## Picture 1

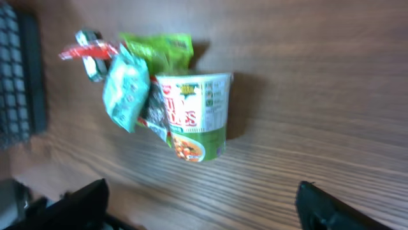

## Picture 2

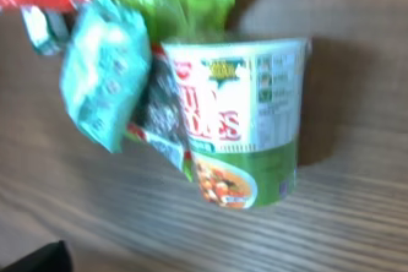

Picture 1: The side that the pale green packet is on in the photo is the left.
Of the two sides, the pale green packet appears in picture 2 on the left.
